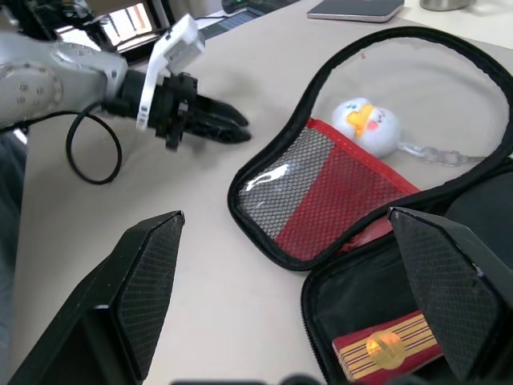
The plush charm near (371, 126) is roughly 4.1 centimetres across.
The actual distance between the red fabric near (355, 184) and the plush charm near (371, 126) is close to 6.0 centimetres.
